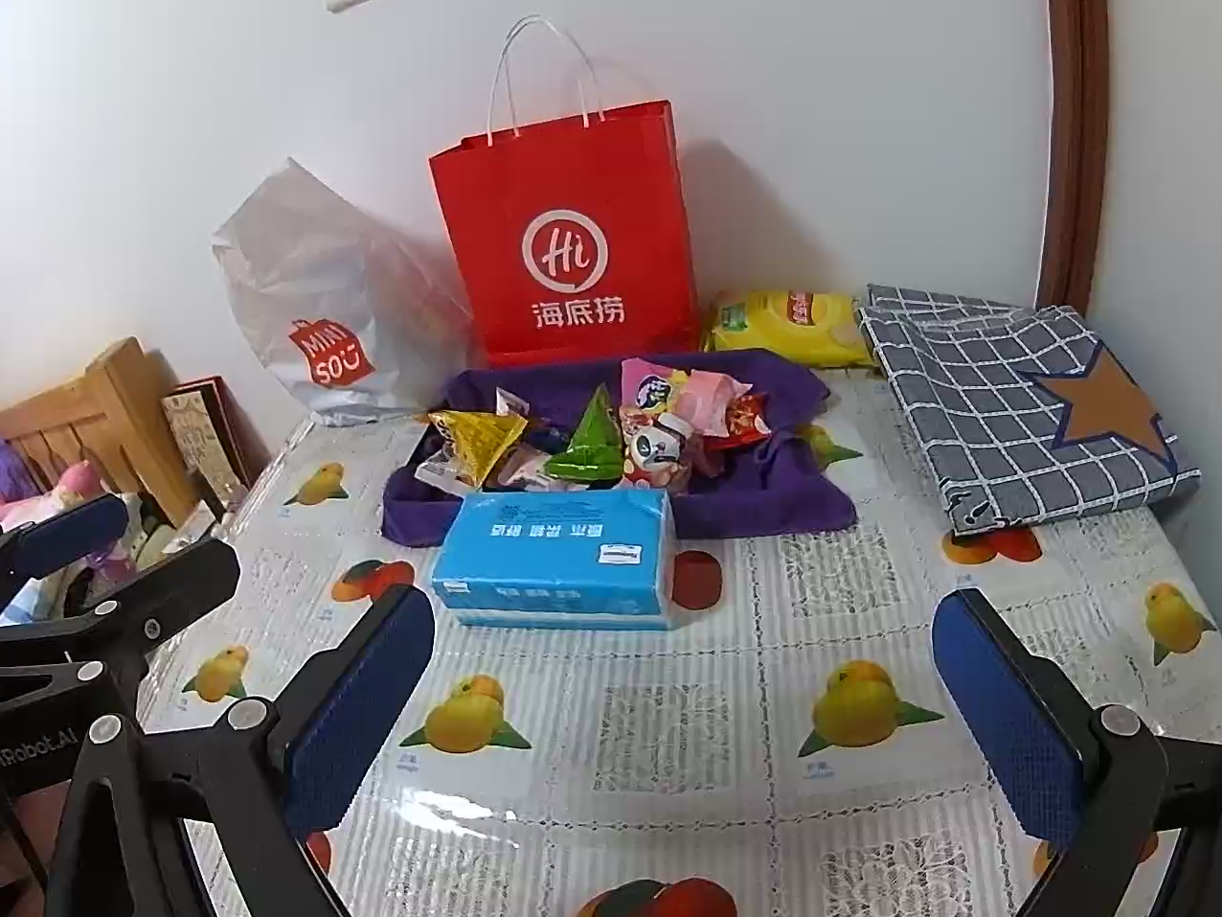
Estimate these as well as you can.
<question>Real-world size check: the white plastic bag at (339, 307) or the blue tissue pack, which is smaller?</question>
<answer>the blue tissue pack</answer>
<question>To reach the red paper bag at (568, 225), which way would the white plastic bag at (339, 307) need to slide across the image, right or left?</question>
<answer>right</answer>
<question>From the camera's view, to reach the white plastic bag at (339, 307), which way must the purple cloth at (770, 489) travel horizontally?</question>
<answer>left</answer>
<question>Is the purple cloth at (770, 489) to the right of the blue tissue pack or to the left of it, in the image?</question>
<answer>right</answer>
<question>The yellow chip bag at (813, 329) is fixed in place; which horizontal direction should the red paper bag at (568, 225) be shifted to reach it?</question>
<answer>right</answer>
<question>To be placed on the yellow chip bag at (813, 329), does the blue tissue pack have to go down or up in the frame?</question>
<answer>up</answer>
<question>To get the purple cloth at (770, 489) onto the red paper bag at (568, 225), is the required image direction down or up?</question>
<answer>up</answer>
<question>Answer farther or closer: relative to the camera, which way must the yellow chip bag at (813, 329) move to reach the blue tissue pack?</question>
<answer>closer</answer>
